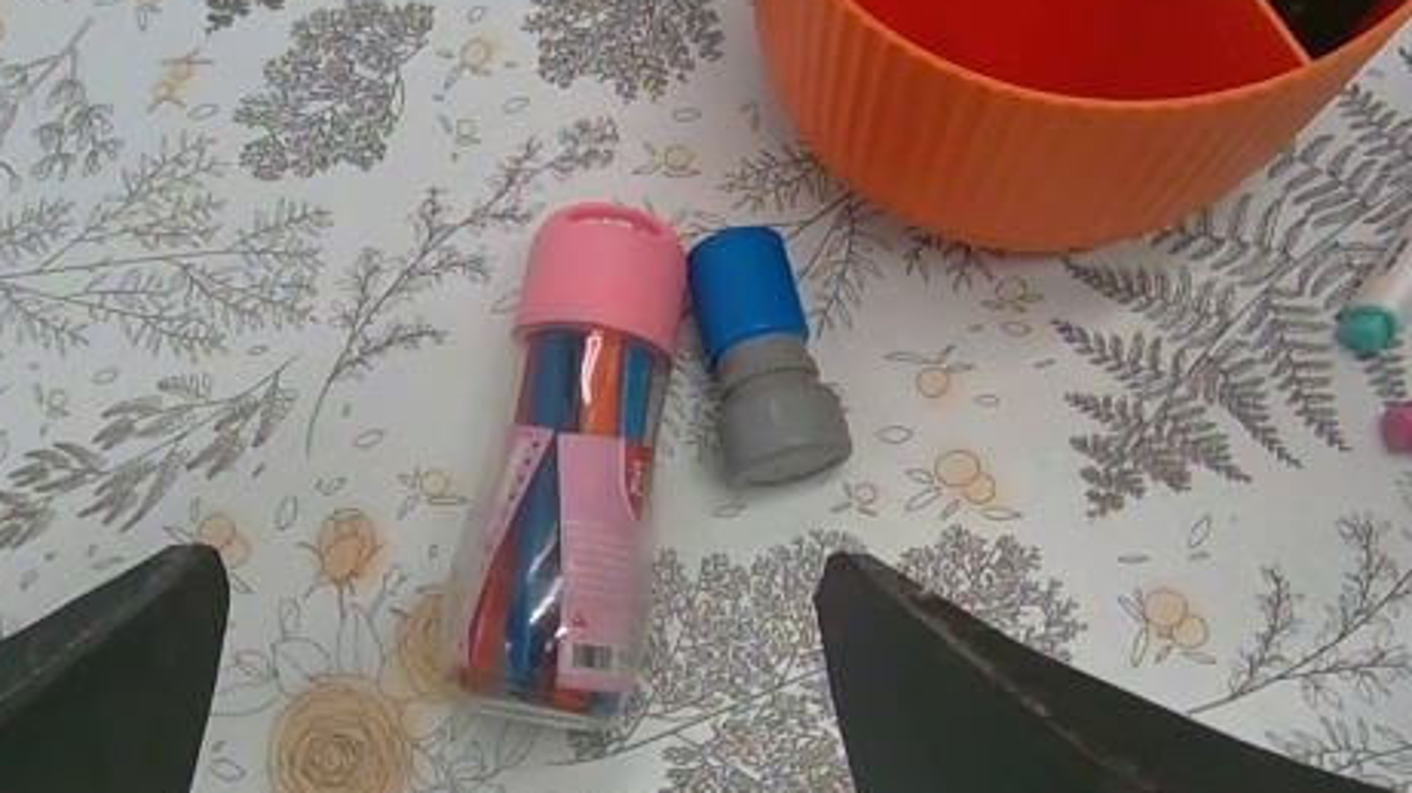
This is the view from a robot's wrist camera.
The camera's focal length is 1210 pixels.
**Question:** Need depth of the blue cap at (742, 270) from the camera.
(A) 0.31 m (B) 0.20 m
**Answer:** A

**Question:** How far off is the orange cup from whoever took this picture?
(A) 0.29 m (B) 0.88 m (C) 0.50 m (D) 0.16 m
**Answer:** A

